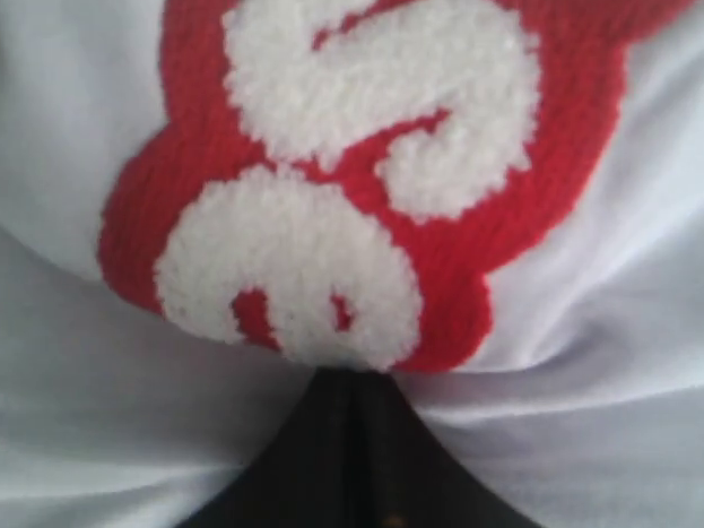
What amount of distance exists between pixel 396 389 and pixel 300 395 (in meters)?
0.02

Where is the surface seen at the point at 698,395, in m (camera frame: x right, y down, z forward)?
(0.073, 0.028, 0.120)

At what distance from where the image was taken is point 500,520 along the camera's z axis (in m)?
0.07

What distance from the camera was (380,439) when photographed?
0.09 meters

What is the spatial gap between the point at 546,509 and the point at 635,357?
0.04 meters

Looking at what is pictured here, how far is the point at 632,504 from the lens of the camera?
12.8cm

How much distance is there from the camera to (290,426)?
0.290 ft

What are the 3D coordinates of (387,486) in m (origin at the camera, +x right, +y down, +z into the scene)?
(0.004, 0.028, 0.073)

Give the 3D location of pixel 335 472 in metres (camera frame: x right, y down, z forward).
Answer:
(-0.002, 0.028, 0.077)

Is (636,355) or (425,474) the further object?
(636,355)

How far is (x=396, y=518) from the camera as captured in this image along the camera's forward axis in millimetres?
65

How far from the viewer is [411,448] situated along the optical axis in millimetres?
82

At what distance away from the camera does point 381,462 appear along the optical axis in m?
0.08

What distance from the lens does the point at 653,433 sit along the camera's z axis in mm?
123

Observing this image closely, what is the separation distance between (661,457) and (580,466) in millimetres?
17

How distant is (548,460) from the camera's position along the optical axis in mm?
127

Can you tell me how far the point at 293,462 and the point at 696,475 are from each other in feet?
0.32

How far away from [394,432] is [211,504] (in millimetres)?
30

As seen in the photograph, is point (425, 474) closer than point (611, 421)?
Yes
